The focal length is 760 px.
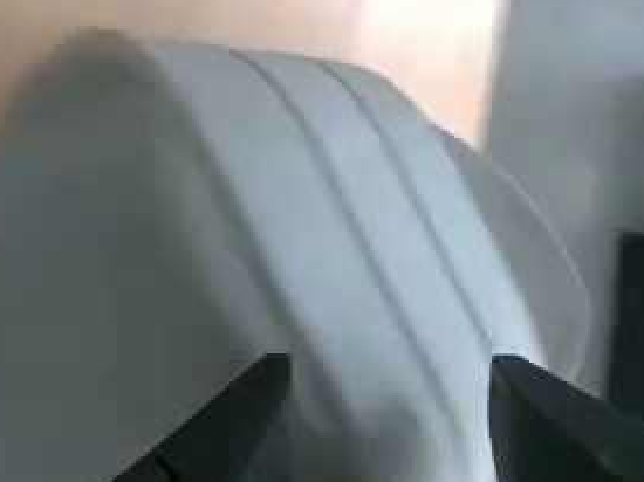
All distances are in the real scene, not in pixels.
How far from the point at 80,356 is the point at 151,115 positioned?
41 mm

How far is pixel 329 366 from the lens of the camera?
11.6cm

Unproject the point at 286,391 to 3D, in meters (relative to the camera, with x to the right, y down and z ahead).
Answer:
(-0.004, 0.018, 0.090)

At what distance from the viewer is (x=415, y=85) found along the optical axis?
9.75 inches

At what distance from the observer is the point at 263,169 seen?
0.399 ft

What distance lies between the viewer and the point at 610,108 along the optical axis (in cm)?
244.1

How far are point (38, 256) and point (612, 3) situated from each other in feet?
8.467

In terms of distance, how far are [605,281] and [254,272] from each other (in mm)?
2630

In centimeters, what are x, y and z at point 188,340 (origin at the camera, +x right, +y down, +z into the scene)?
(-2.1, 1.6, 11.9)

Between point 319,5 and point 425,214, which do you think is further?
point 319,5

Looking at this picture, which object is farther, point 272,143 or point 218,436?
point 272,143

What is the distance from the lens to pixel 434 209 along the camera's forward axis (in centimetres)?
14.4

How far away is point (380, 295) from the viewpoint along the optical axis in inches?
5.04

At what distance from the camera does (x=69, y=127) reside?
131mm

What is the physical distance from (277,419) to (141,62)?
0.219ft

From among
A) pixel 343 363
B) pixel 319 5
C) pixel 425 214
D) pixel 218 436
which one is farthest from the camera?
pixel 319 5

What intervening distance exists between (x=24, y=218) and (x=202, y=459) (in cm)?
7.3

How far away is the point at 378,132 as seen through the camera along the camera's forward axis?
0.143 meters

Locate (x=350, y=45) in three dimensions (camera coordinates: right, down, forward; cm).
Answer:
(0.8, -5.7, 22.4)

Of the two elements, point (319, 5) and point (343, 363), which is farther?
point (319, 5)

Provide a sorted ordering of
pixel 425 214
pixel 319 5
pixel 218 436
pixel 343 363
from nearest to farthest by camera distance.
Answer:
pixel 218 436
pixel 343 363
pixel 425 214
pixel 319 5

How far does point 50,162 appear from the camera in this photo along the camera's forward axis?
0.423ft

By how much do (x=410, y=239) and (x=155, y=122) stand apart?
0.160 feet
